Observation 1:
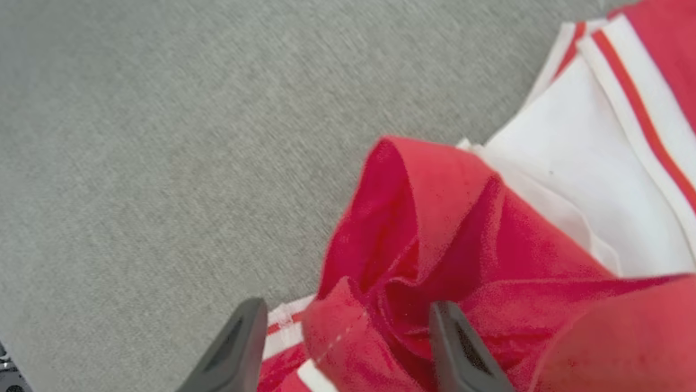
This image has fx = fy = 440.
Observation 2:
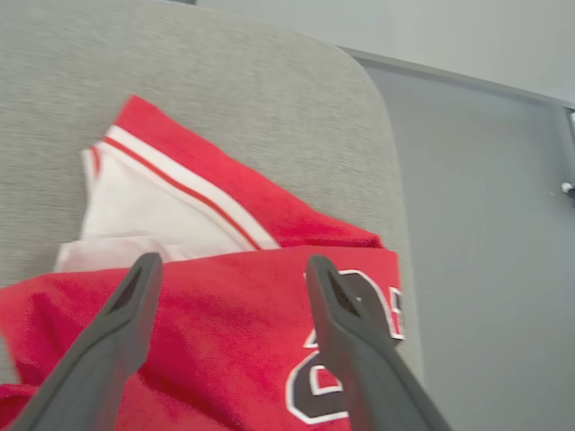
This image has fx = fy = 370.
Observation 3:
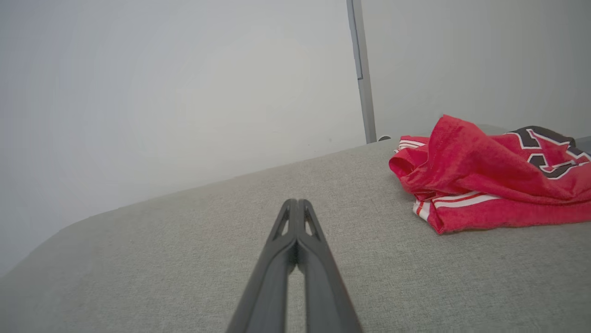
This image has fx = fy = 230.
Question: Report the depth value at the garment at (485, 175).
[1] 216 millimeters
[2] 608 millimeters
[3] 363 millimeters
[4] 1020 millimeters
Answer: 1

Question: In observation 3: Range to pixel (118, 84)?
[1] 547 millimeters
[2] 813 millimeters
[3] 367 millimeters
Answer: 1

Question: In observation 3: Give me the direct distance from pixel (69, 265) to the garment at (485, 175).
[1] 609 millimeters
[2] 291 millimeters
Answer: 1

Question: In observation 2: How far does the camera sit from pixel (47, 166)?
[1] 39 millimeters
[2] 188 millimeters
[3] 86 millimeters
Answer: 2

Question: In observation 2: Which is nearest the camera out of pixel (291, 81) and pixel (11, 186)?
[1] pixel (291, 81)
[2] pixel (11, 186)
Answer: 2

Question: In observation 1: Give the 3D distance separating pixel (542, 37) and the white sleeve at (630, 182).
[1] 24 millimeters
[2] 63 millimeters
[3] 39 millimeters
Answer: 2

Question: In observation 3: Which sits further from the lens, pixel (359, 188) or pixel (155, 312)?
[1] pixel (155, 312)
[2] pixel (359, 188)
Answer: 2

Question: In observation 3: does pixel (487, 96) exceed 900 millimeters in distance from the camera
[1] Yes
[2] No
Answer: 2

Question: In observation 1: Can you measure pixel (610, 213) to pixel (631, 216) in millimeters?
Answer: 6 millimeters

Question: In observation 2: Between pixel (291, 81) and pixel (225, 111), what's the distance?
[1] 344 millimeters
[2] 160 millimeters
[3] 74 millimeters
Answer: 3

